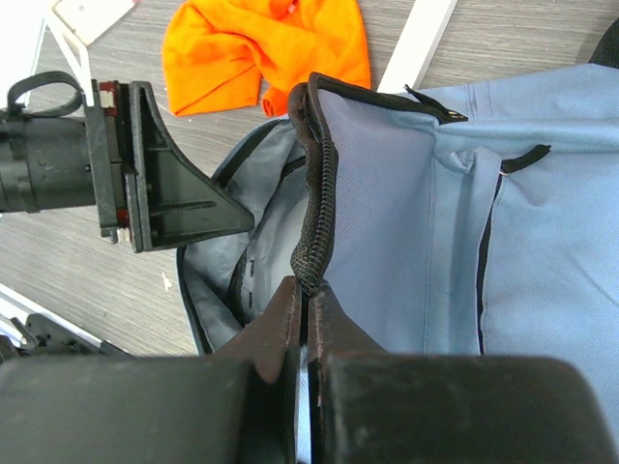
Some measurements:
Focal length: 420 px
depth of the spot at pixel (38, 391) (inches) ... 1.3
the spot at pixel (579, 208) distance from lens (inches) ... 10.9
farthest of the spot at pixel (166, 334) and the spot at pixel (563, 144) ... spot at pixel (166, 334)
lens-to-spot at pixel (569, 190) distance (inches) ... 11.0
